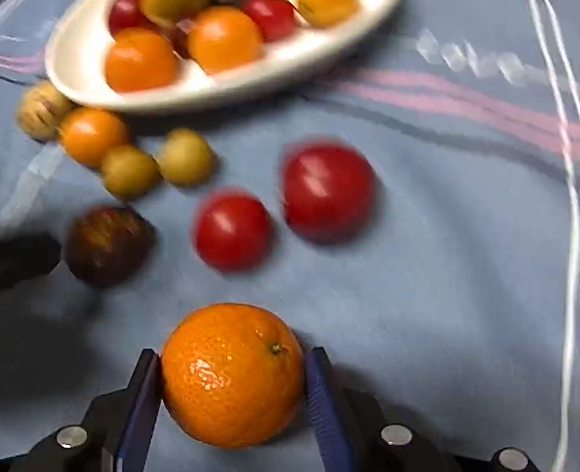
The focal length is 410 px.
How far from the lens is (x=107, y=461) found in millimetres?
65

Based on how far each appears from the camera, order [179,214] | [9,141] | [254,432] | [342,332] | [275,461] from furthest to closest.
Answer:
[9,141] > [179,214] > [342,332] > [275,461] > [254,432]

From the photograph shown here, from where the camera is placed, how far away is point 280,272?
16.4cm

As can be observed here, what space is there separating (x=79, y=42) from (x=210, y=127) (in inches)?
6.22

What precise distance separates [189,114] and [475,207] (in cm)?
15.6

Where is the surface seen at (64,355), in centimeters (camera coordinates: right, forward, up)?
(-10.1, 15.7, -5.4)

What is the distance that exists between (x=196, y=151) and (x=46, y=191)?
0.109 metres

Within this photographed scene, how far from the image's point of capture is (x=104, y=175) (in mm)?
184

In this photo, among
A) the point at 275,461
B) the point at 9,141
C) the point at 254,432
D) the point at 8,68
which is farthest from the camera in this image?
the point at 8,68

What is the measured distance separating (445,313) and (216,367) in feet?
0.290

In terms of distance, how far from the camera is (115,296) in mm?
170

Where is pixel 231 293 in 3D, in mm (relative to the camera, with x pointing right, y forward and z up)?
(-23, 162, -23)

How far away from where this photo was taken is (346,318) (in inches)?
5.89

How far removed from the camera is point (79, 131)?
19.1cm

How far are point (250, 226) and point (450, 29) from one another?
185 mm

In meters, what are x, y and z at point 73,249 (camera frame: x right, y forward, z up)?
(-0.097, 0.165, -0.006)

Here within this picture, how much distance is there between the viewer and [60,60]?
0.768 feet

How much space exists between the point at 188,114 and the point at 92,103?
0.055 m

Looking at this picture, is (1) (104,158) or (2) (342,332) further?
(1) (104,158)

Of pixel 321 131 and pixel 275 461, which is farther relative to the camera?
pixel 321 131

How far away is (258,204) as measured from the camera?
0.158 metres

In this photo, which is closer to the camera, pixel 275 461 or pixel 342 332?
pixel 275 461

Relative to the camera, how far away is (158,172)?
0.193 metres
